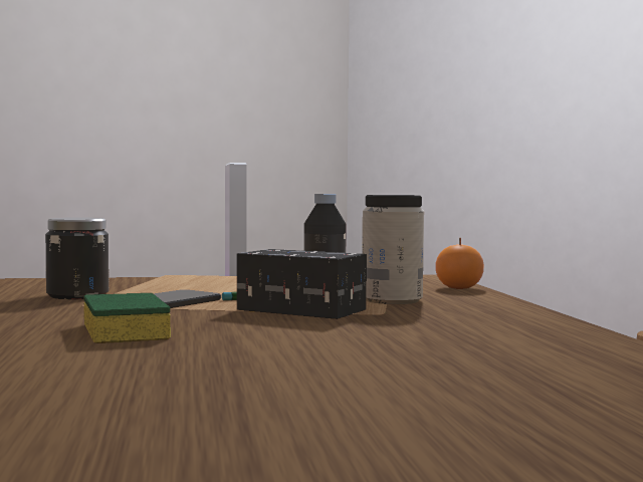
point-to-point distance the sponge near <127, 317>–the jar near <76, 257>:
29.7 centimeters
shallower of the sponge near <127, 317> and the jar near <76, 257>:
the sponge
lens-to-box near <301, 282> distance:
91.9 centimeters
the spot at <431, 282> camera depth:
125.3 centimeters
the spot at <377, 222> depth (from camera):
101.3 centimeters
the spot at <41, 282>/the spot at <564, 385> farther from lens:
the spot at <41, 282>
closer: the spot at <278, 428> or the spot at <92, 227>:
the spot at <278, 428>
